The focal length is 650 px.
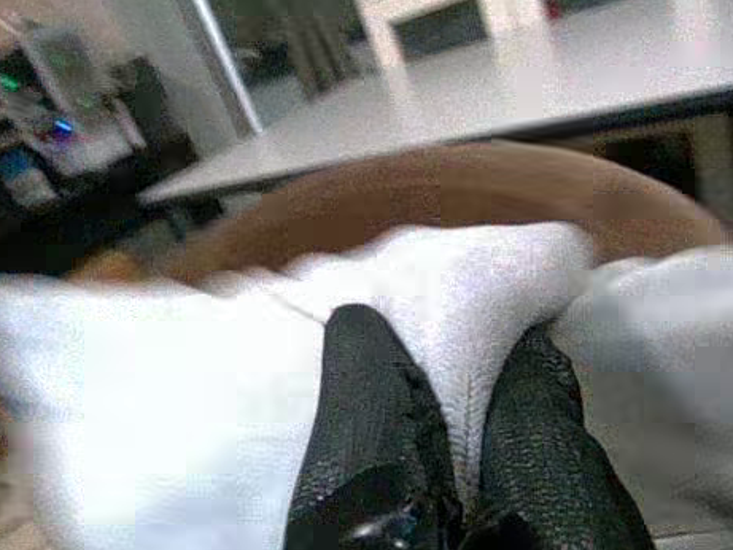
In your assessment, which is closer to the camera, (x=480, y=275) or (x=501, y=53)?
(x=480, y=275)

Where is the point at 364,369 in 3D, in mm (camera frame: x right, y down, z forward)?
(0, 10, 69)

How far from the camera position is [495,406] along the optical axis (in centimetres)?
6.7

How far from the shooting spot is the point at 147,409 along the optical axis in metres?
0.12

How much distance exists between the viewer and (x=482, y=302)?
7.6 centimetres

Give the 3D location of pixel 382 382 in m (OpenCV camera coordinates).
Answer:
(0.002, 0.011, 0.067)

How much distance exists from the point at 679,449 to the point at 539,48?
38.13 inches

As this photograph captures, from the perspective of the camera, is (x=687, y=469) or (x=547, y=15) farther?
(x=547, y=15)

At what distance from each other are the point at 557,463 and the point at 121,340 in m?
0.10

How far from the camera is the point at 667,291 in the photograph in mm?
94

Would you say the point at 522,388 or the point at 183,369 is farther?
the point at 183,369

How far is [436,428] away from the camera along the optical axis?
0.06m

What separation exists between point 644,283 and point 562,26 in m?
1.11

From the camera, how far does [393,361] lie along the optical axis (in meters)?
0.07

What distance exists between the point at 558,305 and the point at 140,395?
77 mm

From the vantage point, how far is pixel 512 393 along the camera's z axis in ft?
0.22

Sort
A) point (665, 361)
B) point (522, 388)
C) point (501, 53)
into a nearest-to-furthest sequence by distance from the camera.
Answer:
point (522, 388) < point (665, 361) < point (501, 53)

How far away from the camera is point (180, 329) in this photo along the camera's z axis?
12.4 cm

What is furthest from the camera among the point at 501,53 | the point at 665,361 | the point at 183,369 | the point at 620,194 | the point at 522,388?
the point at 501,53

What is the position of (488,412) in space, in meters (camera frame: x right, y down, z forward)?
(0.013, 0.014, 0.067)

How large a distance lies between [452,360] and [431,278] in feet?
0.05

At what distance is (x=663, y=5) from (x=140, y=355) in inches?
39.25

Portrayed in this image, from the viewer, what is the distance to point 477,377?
0.224ft
